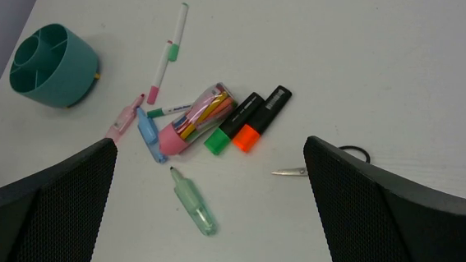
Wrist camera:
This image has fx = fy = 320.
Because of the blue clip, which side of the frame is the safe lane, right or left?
Right.
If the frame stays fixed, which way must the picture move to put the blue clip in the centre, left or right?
Right.
